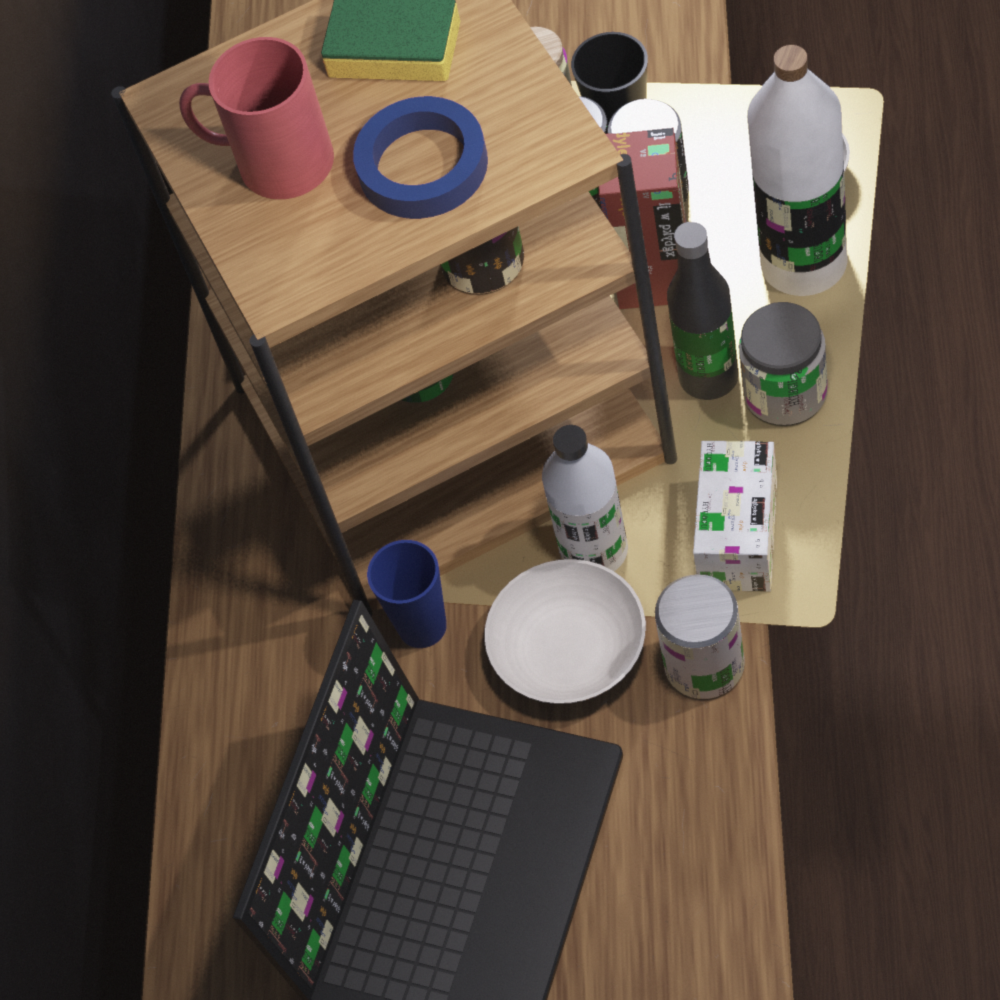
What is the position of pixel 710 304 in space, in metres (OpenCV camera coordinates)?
(0.196, -0.182, 2.359)

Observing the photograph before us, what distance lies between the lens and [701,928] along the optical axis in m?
2.209

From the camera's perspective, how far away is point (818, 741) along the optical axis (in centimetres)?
309.0

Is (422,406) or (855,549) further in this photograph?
(855,549)

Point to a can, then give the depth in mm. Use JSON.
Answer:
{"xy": [700, 636], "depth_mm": 2231}

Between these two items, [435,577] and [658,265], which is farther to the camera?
[658,265]

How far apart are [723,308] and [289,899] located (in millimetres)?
685

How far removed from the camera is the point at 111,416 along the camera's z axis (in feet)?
8.664

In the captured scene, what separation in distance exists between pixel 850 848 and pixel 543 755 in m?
0.826

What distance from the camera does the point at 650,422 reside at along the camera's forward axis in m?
2.461

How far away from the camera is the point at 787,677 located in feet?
10.300

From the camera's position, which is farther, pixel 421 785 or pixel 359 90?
pixel 421 785

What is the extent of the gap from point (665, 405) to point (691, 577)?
0.619ft

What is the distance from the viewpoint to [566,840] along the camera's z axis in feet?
7.403

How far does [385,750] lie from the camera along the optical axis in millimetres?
2292

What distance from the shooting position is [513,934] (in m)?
2.218

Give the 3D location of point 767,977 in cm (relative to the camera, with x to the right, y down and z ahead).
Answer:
(23.0, 41.1, 217.8)

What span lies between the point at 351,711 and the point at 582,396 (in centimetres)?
35.9
